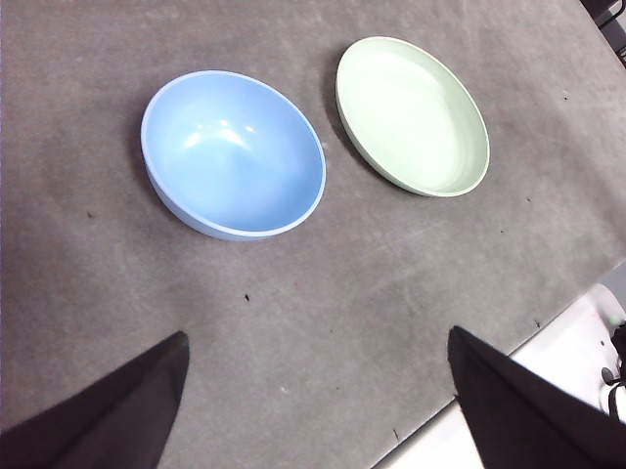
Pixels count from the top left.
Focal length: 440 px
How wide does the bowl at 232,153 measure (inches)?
5.6 in.

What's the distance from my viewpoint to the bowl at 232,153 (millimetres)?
374 mm.

